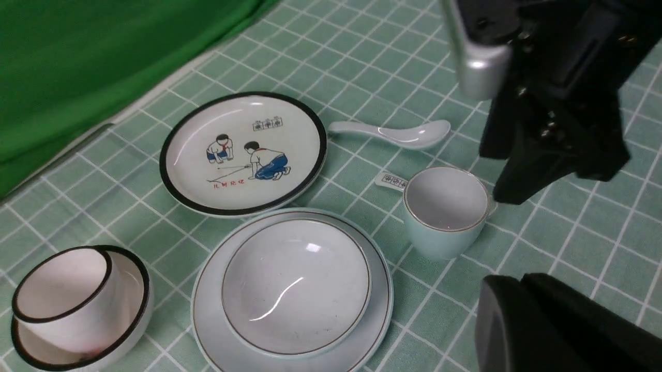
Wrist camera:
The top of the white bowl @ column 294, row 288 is 5 centimetres above the table.
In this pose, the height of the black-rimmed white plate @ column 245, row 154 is 2 centimetres.
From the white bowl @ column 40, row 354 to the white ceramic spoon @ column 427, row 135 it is 42 centimetres.
